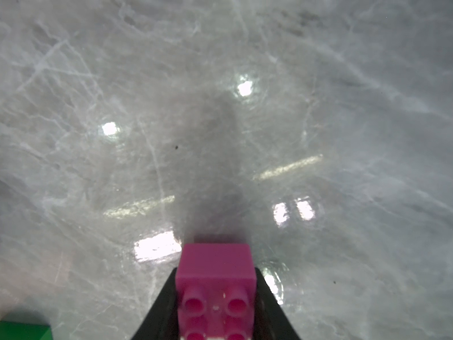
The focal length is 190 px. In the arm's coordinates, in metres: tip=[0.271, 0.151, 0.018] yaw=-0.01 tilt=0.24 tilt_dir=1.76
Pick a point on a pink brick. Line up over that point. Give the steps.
Pink brick: pixel (215, 267)
Going straight down, the gripper lands at: (217, 278)
Gap right in the image ≈ -0.001 m
Gap up in the image ≈ 0.016 m
Image right, in the arm's axes = (cos(yaw), sin(yaw)) = (cos(-0.01), sin(-0.01)) = (1.000, -0.010)
Image up, in the arm's axes = (-sin(yaw), cos(yaw)) = (0.010, 1.000)
Move = gap right * image right + gap up * image up = -0.001 * (1.000, -0.010) + 0.016 * (0.010, 1.000) = (-0.001, 0.016) m
Goal = tip + move = (0.271, 0.151) + (-0.001, 0.016) = (0.270, 0.167) m
Distance to move = sqrt((-0.001)^2 + 0.016^2) = 0.016 m
Lined up before moving (within 0.02 m)? 0.016 < 0.02, so yes
